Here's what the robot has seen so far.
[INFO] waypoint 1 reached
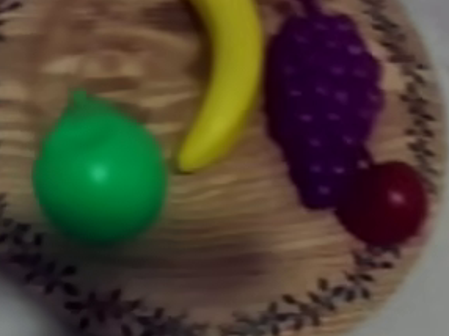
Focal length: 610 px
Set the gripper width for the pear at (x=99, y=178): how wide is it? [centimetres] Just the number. 6.5
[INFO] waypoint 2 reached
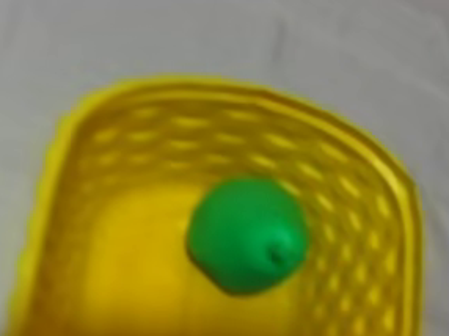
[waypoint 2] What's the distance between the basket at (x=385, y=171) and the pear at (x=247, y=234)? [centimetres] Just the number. 7.4
